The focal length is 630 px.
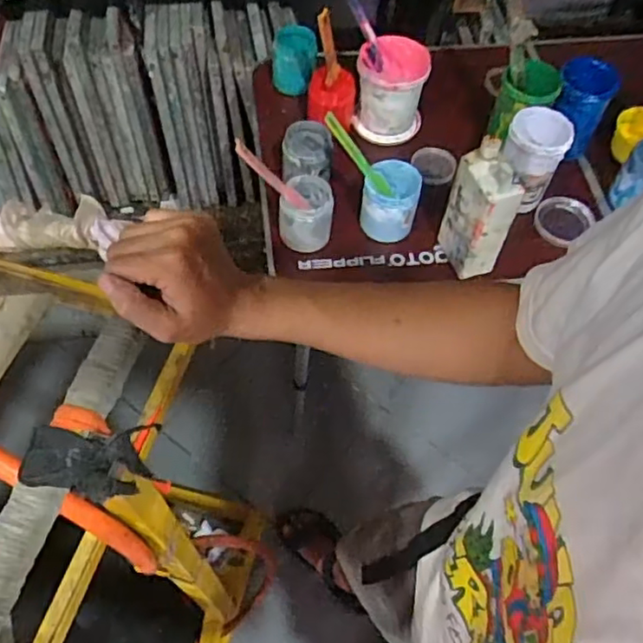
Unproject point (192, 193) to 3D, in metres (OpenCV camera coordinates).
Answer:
(-0.375, -0.373, 1.835)

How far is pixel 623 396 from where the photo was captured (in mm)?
270

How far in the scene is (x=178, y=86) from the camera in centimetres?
143.7

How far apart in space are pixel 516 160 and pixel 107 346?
75.6 cm

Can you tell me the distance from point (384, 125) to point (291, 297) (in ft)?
2.50

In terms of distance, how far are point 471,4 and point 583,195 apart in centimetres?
51.3

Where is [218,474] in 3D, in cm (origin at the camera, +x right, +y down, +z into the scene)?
(-24.6, 36.6, 150.7)

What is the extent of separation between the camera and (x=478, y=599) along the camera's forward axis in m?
0.43

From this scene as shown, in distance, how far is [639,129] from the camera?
1140 mm

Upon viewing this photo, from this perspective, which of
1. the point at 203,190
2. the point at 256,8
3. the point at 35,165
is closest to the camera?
the point at 256,8

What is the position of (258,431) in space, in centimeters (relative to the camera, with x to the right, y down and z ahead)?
(-15.3, 26.9, 153.1)

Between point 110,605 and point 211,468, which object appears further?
point 211,468

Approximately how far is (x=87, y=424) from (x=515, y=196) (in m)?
0.66

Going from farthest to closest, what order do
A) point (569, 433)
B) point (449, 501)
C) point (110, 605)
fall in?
point (110, 605)
point (449, 501)
point (569, 433)

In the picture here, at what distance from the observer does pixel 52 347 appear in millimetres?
1609

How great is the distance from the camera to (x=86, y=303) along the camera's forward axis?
0.65 meters

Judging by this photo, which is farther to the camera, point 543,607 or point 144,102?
point 144,102

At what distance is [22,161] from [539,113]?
1.20 meters

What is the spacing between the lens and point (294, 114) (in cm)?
123.2

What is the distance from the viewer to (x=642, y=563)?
0.744ft

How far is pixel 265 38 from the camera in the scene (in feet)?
4.78

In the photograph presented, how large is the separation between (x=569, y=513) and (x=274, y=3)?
1.39 m
